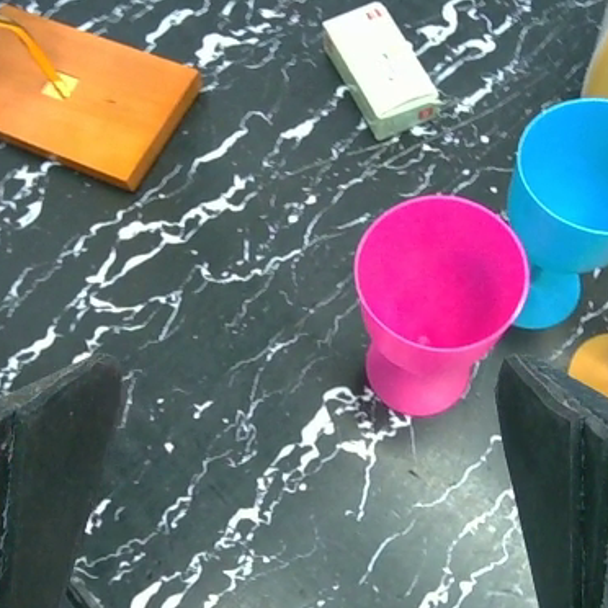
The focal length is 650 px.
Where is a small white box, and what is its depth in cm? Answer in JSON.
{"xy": [376, 62], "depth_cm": 52.2}
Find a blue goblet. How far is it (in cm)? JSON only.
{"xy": [600, 172], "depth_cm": 37.6}
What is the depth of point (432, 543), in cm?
41.8
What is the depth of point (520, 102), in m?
0.55
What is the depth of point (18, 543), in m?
0.10
